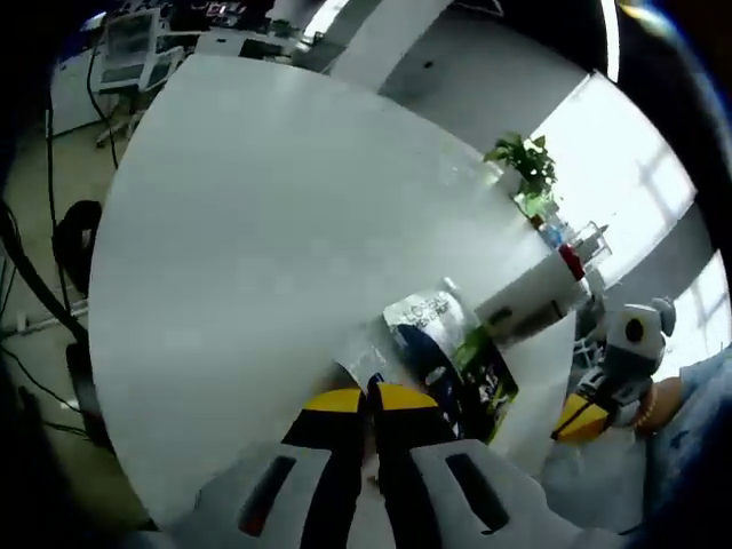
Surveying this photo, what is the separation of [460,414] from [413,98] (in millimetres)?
3476

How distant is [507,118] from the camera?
1.928 m

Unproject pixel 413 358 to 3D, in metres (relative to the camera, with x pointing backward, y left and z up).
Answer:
(-0.169, -0.032, -0.062)

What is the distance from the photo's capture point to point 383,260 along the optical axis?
221 millimetres

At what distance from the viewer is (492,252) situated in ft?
1.276

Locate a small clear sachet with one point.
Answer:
[364, 366]

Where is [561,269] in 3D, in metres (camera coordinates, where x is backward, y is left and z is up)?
(-0.168, -0.172, 0.005)

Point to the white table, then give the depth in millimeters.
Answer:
(263, 229), 170 millimeters

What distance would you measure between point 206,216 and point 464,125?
2.992 metres

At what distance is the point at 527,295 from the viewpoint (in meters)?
0.198

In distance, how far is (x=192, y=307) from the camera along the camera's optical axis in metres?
0.113

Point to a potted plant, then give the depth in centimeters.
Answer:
[524, 160], 88.9 centimeters

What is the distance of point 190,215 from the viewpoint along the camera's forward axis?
14.0cm

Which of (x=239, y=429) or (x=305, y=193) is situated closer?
(x=239, y=429)

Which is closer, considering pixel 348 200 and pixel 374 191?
pixel 348 200

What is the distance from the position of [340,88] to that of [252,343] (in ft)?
2.659

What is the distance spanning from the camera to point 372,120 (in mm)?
508

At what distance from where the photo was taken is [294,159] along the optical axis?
0.798 feet

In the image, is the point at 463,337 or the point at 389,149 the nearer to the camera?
the point at 463,337

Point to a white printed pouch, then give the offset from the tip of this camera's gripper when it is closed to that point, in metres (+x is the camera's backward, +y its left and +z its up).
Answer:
(426, 311), offset (-0.082, -0.051, 0.018)

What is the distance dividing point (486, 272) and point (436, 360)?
0.661 ft
